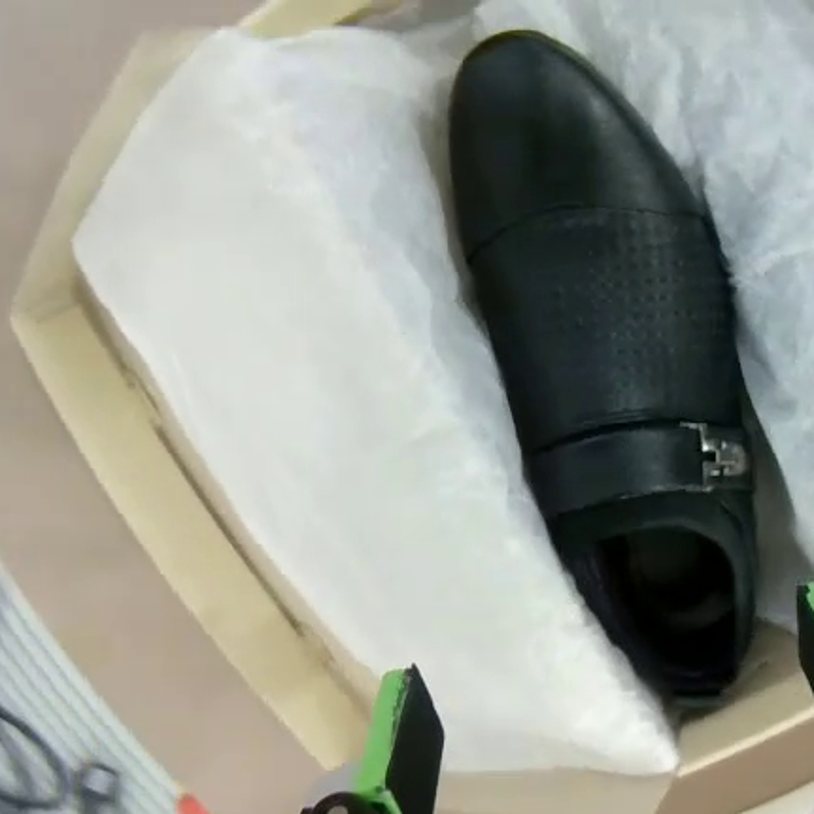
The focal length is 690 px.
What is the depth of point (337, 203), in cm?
19.6
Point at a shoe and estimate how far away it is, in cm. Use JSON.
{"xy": [592, 246], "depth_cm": 21.8}
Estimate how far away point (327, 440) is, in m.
0.26
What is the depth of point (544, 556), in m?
0.24
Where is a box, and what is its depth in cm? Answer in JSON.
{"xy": [201, 552], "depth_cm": 35.5}
